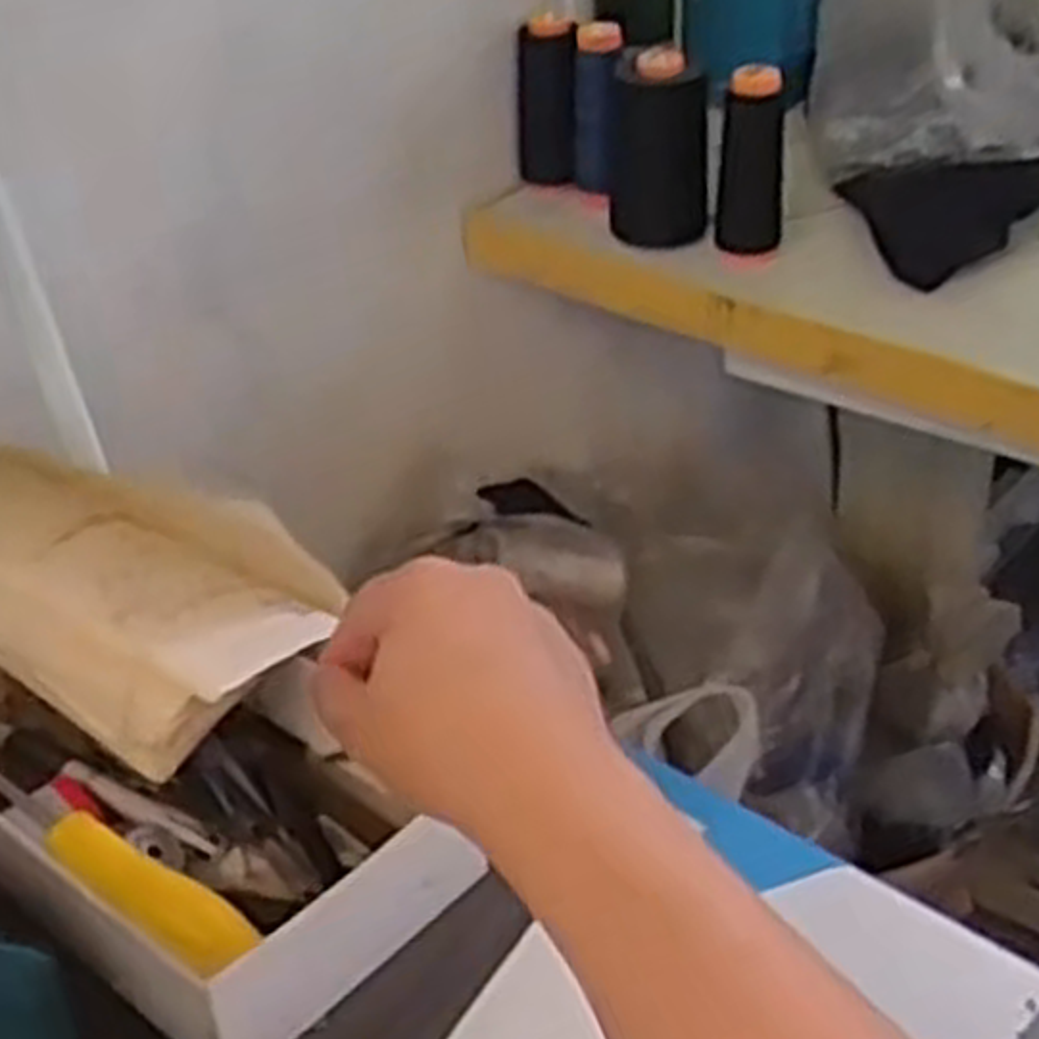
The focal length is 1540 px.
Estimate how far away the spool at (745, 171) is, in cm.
93.2
